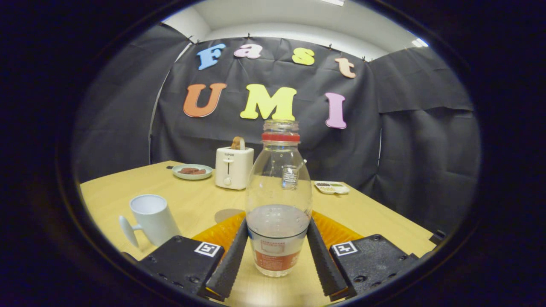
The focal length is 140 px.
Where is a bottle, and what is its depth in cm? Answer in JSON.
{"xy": [277, 208], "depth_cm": 9.9}
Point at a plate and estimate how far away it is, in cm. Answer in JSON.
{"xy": [190, 177], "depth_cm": 47.9}
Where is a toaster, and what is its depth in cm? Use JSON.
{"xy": [233, 159], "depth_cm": 46.2}
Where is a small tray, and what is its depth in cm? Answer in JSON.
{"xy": [329, 186], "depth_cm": 57.4}
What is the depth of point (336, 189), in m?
0.538
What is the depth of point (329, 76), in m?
0.844
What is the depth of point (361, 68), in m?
0.848
